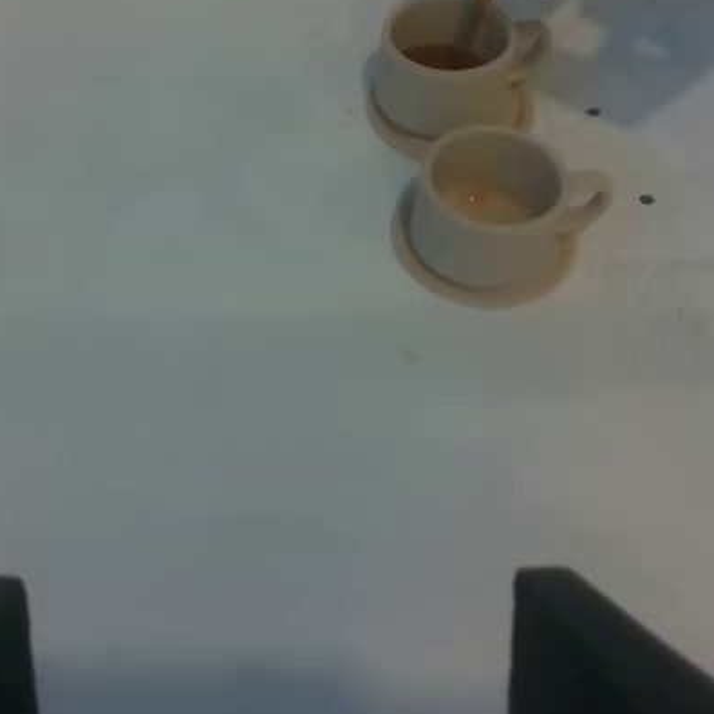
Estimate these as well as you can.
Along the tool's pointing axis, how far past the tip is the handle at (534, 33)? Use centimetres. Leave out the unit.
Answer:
34.9
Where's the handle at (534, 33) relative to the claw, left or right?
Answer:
right
